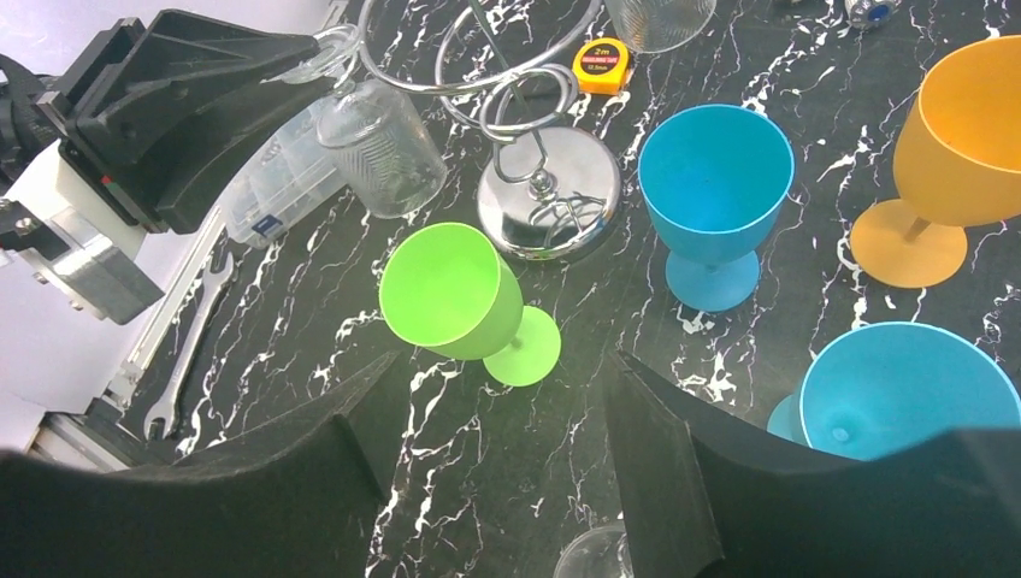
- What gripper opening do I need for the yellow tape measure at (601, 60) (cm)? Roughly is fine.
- ~6 cm
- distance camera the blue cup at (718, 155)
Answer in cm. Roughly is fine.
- ~34 cm
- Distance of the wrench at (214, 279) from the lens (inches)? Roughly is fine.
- ~25 in
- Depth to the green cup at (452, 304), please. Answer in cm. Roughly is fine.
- ~40 cm
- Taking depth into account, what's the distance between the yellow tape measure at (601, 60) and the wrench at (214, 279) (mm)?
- ~508 mm
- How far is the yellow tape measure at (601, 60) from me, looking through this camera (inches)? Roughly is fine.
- ~21 in
